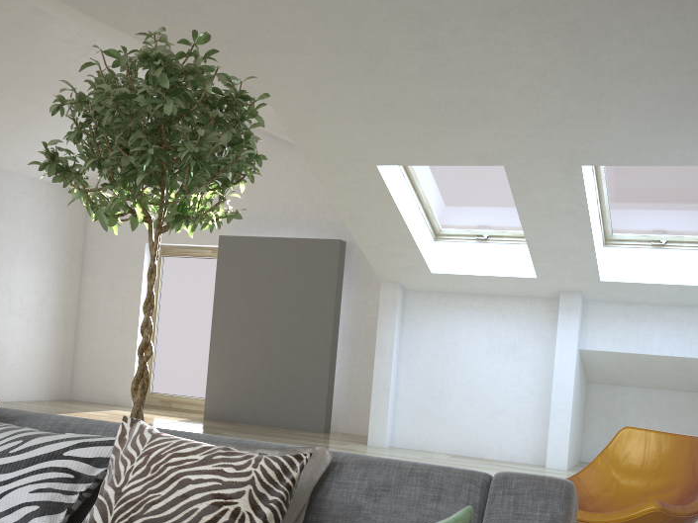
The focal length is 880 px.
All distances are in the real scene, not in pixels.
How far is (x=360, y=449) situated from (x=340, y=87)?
378cm

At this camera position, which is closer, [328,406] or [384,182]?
[384,182]

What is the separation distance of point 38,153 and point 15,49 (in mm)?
2290

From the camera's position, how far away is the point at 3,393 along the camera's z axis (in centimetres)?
1064

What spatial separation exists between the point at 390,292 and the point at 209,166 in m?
6.30

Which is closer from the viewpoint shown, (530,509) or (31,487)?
(530,509)

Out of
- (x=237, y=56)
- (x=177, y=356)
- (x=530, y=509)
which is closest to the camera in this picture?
(x=530, y=509)

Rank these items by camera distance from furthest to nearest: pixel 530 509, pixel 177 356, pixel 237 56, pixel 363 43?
pixel 177 356
pixel 237 56
pixel 363 43
pixel 530 509

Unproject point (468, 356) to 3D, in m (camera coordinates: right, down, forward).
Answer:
(1.22, 0.97, 8.90)

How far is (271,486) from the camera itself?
2022 millimetres

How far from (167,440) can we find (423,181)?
6085 millimetres

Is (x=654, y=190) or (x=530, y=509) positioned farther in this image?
(x=654, y=190)

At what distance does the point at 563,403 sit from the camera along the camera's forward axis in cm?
831

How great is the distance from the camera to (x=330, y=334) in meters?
10.1

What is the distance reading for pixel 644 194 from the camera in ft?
24.4

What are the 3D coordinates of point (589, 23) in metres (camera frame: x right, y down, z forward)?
(1.43, -1.40, 5.34)

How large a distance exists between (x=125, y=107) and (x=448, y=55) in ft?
11.2

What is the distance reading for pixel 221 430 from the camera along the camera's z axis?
9.31 metres

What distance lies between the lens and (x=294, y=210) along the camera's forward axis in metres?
10.8

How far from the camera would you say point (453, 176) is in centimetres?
784

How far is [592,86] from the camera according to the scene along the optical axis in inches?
229

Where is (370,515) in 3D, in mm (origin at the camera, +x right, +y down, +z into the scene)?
(55, 645, 2181)

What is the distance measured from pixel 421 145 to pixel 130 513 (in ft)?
17.0
